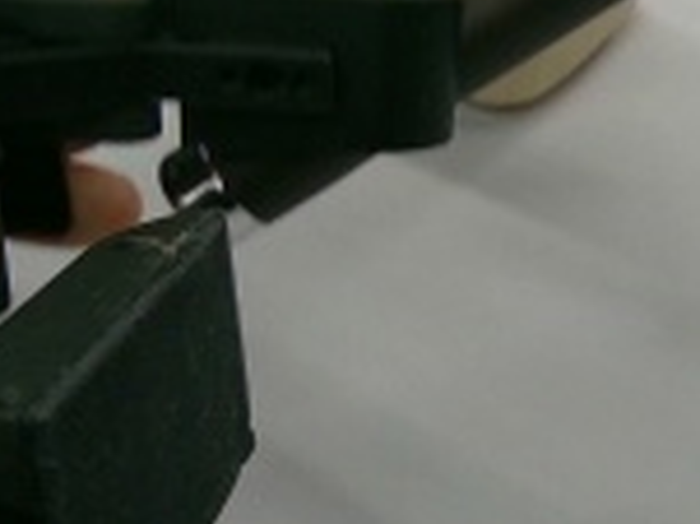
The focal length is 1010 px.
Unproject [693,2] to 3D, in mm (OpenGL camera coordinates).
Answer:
(116, 89, -330)

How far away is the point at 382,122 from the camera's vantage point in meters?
0.151

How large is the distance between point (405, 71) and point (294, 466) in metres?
0.117

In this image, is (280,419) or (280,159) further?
(280,419)

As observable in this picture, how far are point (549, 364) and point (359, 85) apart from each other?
11.4cm

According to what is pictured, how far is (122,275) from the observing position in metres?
0.091

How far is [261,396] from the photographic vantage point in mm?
251

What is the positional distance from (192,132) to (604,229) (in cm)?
14.5

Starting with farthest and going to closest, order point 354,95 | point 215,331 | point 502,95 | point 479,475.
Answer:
point 502,95
point 479,475
point 354,95
point 215,331

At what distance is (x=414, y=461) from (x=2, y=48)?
0.132 m

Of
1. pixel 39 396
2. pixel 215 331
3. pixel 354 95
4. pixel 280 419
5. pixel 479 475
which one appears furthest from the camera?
pixel 280 419

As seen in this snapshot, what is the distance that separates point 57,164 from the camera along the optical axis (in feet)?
0.586

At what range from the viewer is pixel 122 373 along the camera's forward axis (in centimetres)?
8.1

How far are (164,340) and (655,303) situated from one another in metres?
0.183

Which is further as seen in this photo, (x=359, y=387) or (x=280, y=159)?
(x=359, y=387)

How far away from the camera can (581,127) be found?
296mm

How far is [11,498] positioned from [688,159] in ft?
0.796

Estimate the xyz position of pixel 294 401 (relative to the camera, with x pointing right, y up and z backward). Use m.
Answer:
(-0.012, -0.033, -0.248)

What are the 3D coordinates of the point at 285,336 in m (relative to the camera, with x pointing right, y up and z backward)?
(-0.015, -0.019, -0.262)

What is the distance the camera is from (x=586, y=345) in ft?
0.793

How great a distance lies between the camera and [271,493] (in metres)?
0.232

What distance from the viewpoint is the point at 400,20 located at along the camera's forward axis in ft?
0.476

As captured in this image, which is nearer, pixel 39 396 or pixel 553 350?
pixel 39 396
